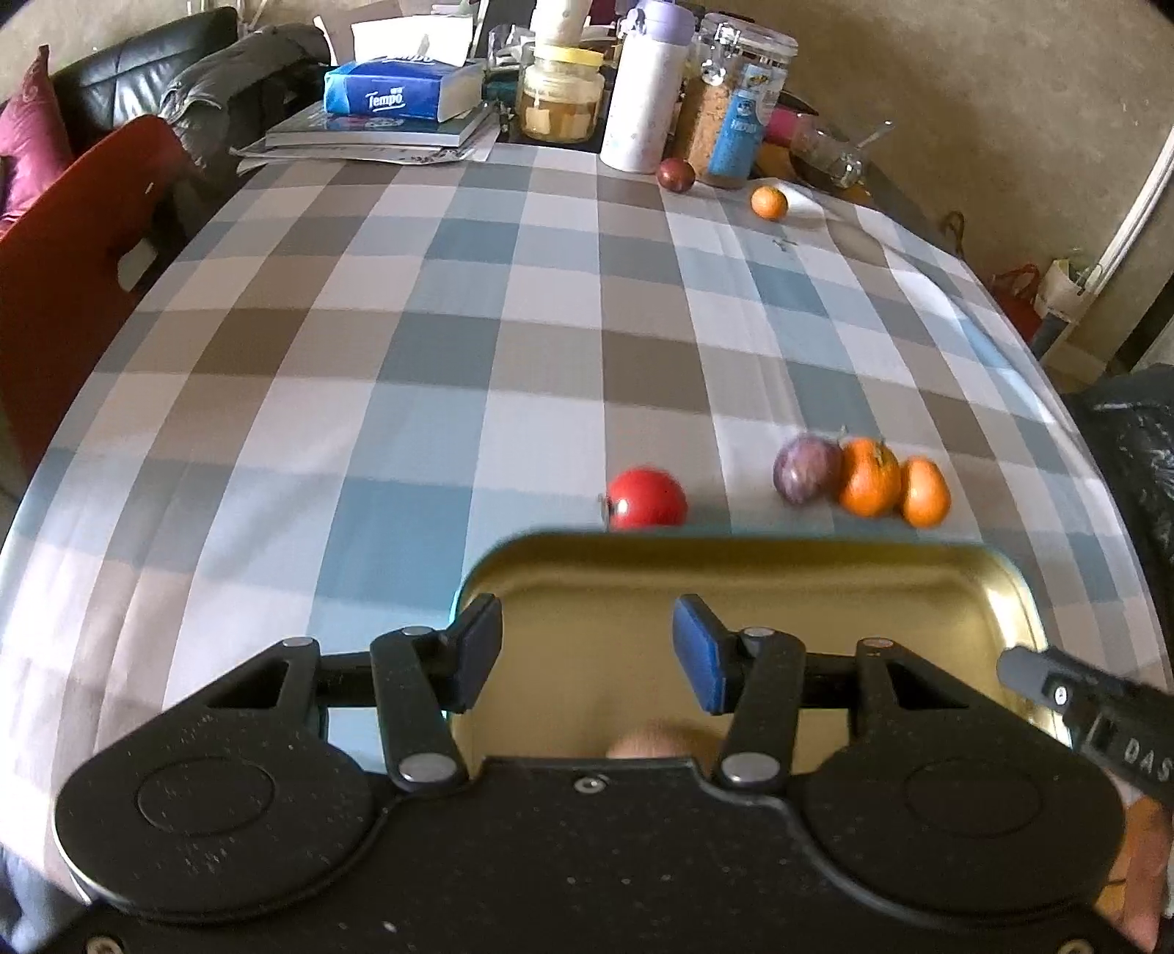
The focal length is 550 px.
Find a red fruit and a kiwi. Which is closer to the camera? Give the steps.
Red fruit: pixel (648, 497), depth ~ 23.2 cm
Kiwi: pixel (646, 743), depth ~ 16.4 cm
Compare the depths: 16.4 < 23.2
Answer: kiwi
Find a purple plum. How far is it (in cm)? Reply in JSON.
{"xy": [806, 468], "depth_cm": 26.1}
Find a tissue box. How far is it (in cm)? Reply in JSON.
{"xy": [400, 89], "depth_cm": 44.3}
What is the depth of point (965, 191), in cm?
143.1
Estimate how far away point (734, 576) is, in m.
0.238
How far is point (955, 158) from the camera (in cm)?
134.1
